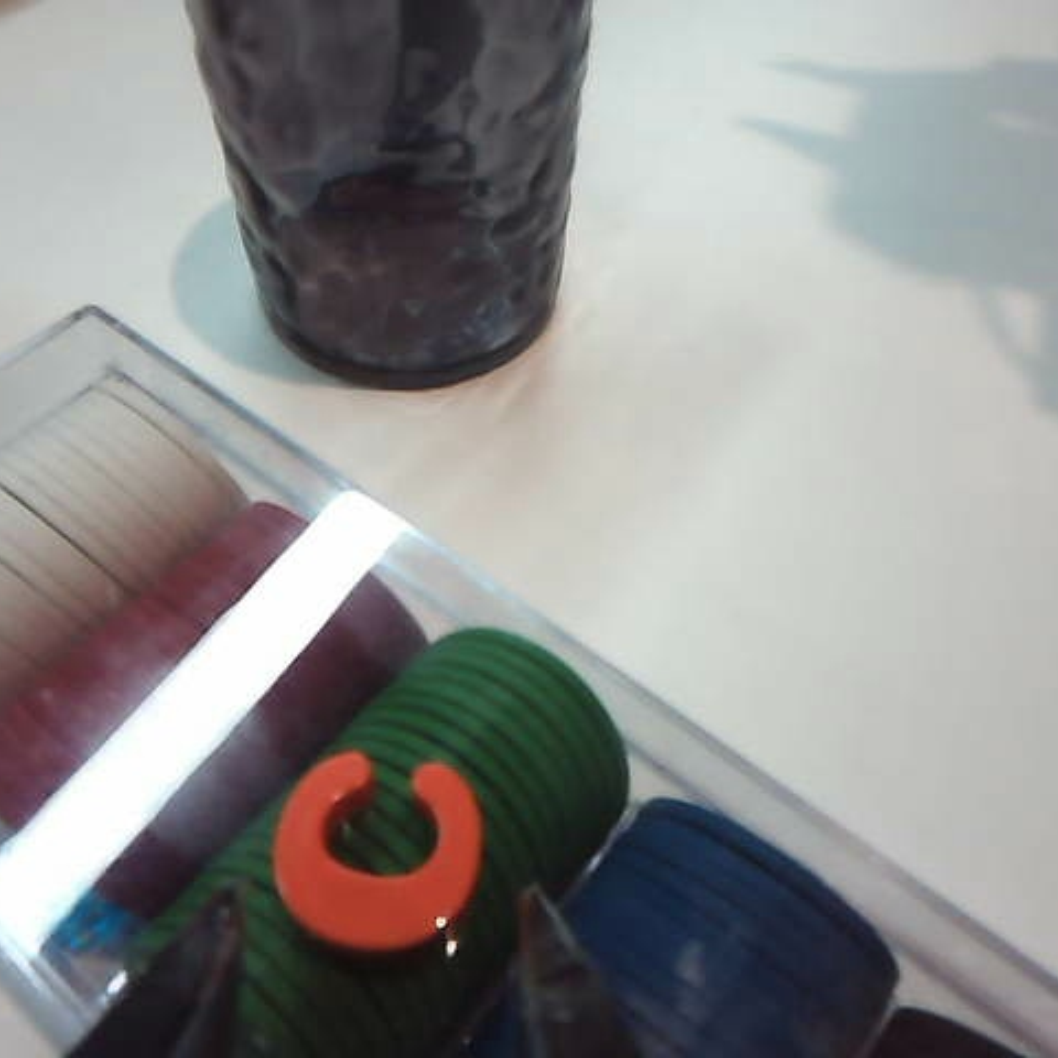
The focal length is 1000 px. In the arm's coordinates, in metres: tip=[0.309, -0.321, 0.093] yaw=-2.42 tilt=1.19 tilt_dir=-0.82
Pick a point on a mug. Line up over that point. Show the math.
Mug: pixel (391, 177)
Going straight down, the gripper lands at: (399, 982)
Gap right in the picture ≈ -0.008 m
Gap up in the picture ≈ 0.131 m
Picture right, in the arm's axes = (cos(yaw), sin(yaw)) = (cos(-2.42), sin(-2.42)) = (-0.751, -0.661)
Picture up, in the arm's axes = (-sin(yaw), cos(yaw)) = (0.661, -0.751)
Move = gap right × picture right + gap up × picture up = -0.008 × (-0.751, -0.661) + 0.131 × (0.661, -0.751) = (0.093, -0.093) m
Goal = tip + move = (0.309, -0.321) + (0.093, -0.093) = (0.402, -0.414) m
Distance to move = √(0.093² + (-0.093)²) = 0.132 m
Lined up already (within 0.02 m)? 0.132 ≥ 0.02, so no
